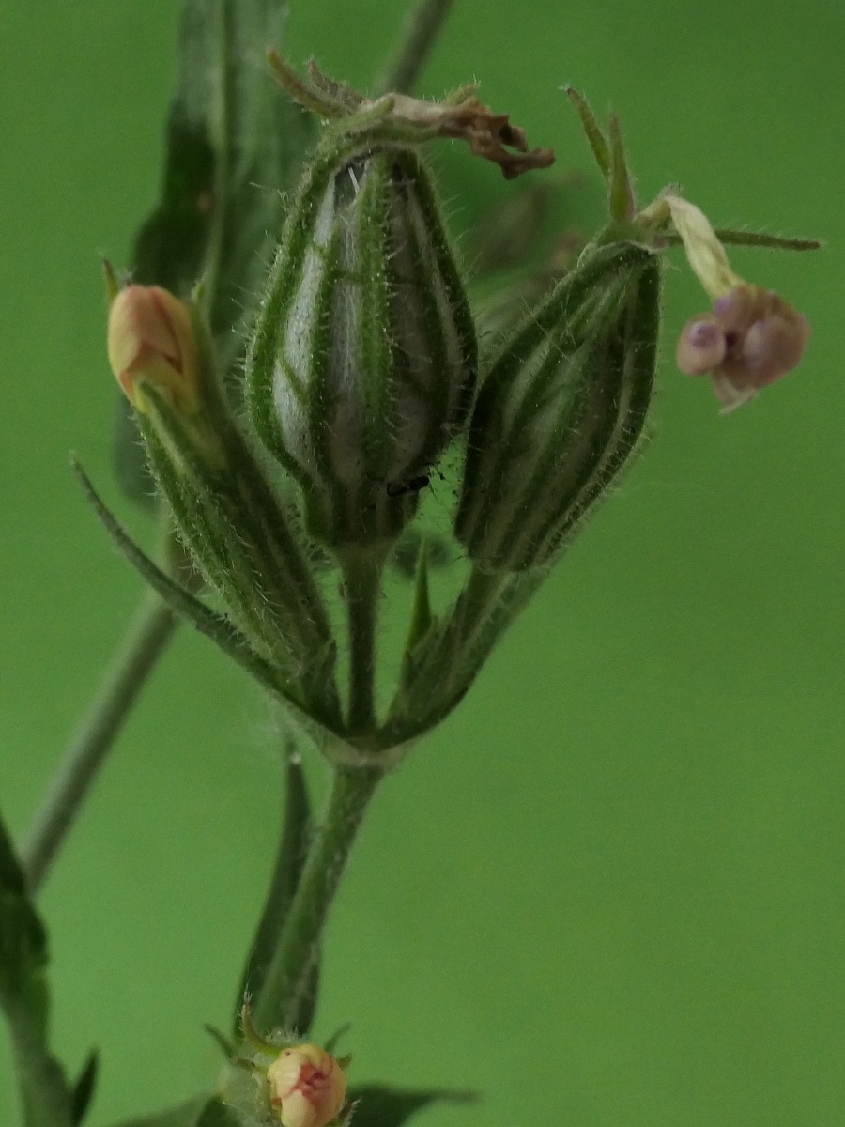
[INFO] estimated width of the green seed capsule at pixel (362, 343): 1 centimeter
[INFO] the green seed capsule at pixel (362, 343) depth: 7 centimeters
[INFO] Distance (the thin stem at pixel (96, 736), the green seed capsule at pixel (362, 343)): 4 centimeters
